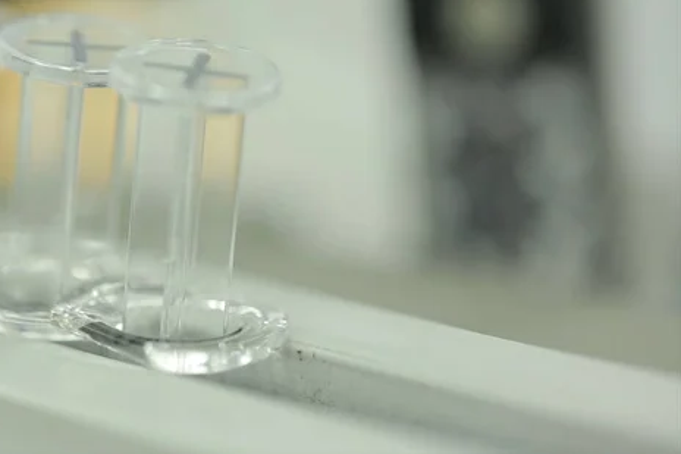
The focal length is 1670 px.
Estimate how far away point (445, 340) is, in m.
0.165
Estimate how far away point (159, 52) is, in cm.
16.0
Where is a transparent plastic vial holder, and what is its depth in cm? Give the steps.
Pixel: (184, 213)
Opposite edges: (172, 372), (192, 43)
Apparent size = √((192 − 172)² + (372 − 43)²) = 330 px
Real size ≈ 3.2 cm
Distance from the camera = focal length × real size ÷ apparent size = 1670 × 3.2 ÷ 330 = 16.2 cm
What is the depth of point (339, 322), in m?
0.167
